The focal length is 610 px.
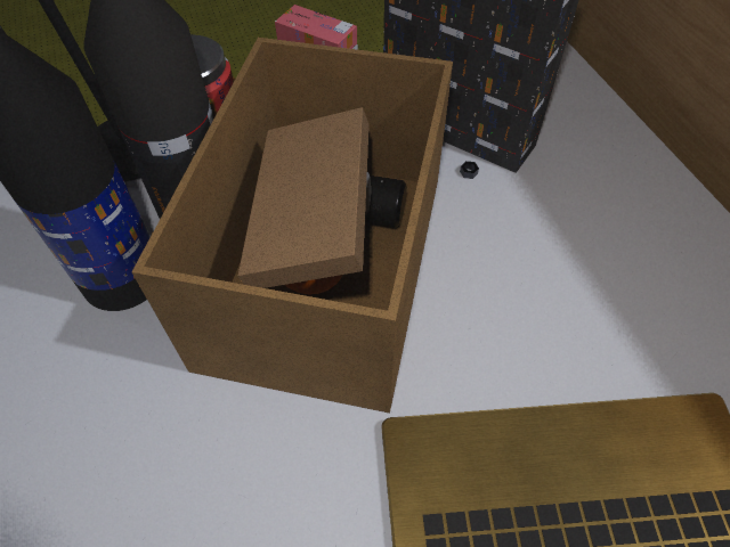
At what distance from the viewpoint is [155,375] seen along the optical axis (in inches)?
23.18

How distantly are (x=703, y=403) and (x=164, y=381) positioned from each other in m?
0.504

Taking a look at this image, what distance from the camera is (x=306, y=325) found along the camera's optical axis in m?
0.459

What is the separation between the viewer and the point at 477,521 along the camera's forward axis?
0.496 m

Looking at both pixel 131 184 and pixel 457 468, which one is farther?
pixel 131 184

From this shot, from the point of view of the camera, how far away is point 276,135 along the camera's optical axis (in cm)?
61.5

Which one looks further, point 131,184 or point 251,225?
point 131,184

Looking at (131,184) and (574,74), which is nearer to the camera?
(131,184)

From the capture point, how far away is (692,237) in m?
0.679

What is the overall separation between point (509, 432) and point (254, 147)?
0.385 meters

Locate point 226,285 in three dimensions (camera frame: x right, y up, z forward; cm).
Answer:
(-10.1, -0.9, 44.3)

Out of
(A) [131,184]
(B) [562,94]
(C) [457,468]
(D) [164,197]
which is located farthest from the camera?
(B) [562,94]

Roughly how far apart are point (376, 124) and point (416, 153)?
0.189 feet

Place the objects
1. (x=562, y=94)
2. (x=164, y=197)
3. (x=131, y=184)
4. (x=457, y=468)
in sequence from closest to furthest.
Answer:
(x=457, y=468) < (x=164, y=197) < (x=131, y=184) < (x=562, y=94)

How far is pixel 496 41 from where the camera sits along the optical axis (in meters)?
0.624

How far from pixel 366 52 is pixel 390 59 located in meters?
0.025

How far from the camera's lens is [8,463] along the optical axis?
21.30 inches

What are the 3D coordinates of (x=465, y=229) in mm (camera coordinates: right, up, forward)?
(115, 50, 689)

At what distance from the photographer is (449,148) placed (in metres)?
0.764

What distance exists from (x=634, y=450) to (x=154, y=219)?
555 millimetres

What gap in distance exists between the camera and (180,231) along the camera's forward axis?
1.657 ft

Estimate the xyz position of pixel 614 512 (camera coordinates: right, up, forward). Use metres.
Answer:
(0.206, -0.197, 0.499)

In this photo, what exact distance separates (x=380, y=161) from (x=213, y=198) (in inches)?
9.01
